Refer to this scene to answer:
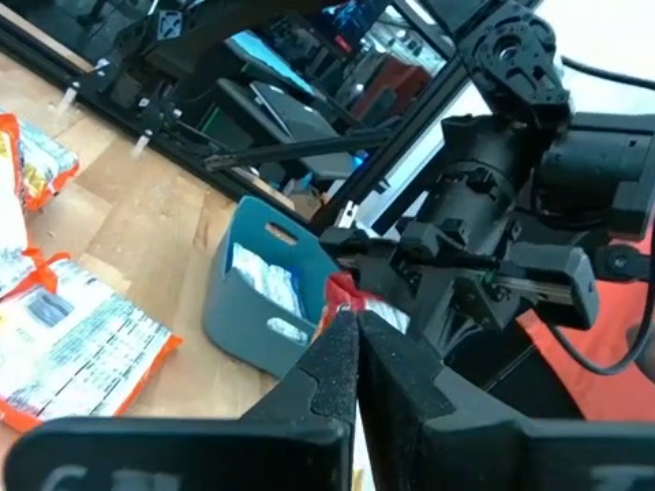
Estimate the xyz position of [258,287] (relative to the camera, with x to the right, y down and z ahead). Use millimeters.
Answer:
(-75, 45, 478)

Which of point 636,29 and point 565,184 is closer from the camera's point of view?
point 565,184

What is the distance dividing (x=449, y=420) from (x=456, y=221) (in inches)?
9.32

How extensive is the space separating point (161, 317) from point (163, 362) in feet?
0.170

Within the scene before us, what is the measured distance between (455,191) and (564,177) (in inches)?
2.71

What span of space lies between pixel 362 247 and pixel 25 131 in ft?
0.917

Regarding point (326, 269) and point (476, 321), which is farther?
point (326, 269)

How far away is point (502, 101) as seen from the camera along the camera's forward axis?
31.4 cm

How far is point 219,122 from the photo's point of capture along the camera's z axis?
1082 millimetres

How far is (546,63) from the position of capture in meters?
0.304

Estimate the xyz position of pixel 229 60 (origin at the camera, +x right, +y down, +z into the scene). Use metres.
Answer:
(-0.237, -0.447, 1.062)

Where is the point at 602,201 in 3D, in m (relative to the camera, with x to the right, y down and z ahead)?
(0.174, -0.028, 0.285)

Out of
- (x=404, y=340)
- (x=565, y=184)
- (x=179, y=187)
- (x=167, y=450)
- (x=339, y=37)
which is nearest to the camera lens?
(x=167, y=450)

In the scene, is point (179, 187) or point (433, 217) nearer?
point (433, 217)

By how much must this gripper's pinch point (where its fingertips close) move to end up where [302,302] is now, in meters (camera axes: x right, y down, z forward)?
(-0.037, 0.048, 0.423)

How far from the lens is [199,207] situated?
0.612m

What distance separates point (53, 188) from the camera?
353 mm

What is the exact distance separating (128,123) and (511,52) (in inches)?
20.25

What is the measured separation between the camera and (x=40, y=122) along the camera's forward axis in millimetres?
498

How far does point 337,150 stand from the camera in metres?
0.702

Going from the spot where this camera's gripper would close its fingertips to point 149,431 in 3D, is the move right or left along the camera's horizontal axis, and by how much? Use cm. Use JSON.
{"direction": "left", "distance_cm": 2.0}

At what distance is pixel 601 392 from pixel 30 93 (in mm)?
2462

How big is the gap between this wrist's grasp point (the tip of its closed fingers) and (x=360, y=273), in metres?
0.189

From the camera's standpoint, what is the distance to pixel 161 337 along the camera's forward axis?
13.36 inches

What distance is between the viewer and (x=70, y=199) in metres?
0.427

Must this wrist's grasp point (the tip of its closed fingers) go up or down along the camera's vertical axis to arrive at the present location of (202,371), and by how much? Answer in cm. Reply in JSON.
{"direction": "down", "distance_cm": 8.9}

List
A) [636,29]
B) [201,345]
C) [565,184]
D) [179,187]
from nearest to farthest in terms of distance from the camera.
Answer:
[565,184], [201,345], [179,187], [636,29]
